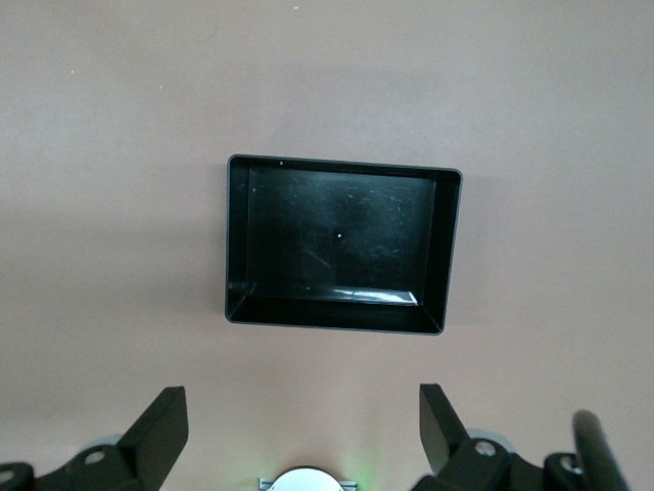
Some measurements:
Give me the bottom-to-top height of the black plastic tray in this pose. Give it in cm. 7.8
